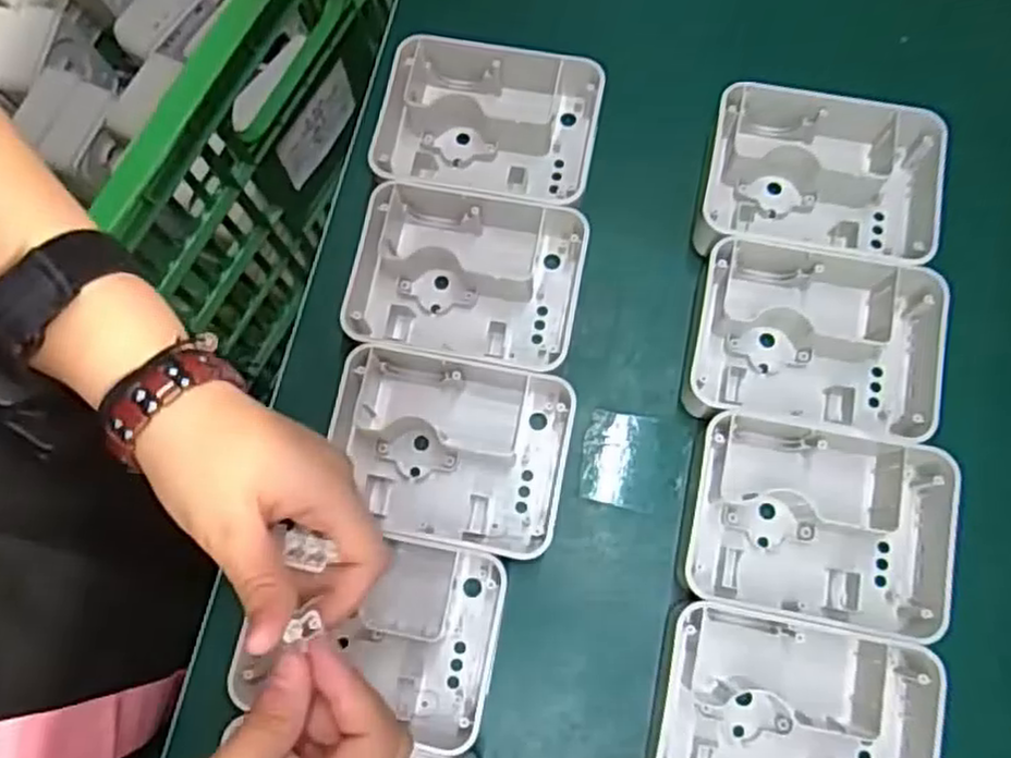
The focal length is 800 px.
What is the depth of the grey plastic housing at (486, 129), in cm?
48.5
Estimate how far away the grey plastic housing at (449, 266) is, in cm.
46.3
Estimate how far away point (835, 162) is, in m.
0.444
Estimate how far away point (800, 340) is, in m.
0.421
